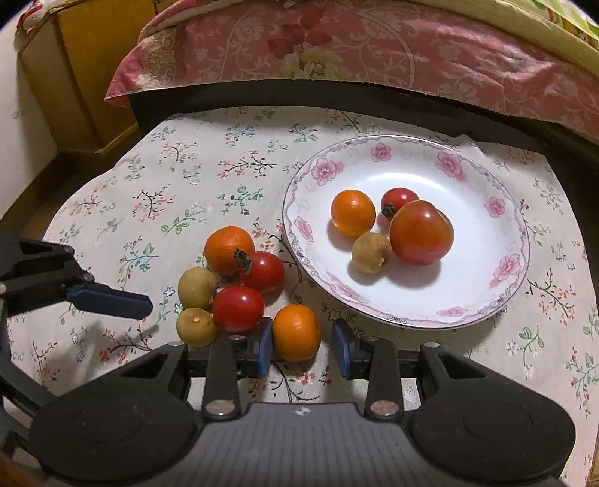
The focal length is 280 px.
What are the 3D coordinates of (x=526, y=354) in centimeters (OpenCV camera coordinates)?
(15.3, 6.4, 13.6)

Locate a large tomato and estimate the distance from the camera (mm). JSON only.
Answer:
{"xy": [421, 232], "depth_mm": 156}

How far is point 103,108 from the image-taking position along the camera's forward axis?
22.79 inches

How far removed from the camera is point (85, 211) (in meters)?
0.259

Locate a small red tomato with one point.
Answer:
(403, 197)

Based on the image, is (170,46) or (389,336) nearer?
(389,336)

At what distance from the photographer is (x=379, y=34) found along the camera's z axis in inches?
8.77

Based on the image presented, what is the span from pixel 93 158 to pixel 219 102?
63.4cm

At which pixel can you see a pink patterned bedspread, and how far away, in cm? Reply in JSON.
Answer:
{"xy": [337, 45], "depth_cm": 24.6}

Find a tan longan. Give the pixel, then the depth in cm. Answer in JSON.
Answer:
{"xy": [371, 252], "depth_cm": 16.4}

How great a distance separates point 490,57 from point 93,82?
904 millimetres

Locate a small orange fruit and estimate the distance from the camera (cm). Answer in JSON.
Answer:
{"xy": [297, 332], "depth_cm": 14.3}

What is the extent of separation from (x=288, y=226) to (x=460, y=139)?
241 millimetres

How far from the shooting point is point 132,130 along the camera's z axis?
710mm

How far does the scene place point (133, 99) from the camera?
36.8cm

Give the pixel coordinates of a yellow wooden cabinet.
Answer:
(86,67)

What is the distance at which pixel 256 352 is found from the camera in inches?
4.16

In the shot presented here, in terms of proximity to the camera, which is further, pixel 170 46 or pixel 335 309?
pixel 170 46

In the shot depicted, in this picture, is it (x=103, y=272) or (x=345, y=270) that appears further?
(x=103, y=272)

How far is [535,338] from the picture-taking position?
0.140 metres

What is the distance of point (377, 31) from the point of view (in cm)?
22.0

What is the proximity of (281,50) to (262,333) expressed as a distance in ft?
1.052

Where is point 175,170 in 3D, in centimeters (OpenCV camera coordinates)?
(-14.4, -10.1, 28.1)
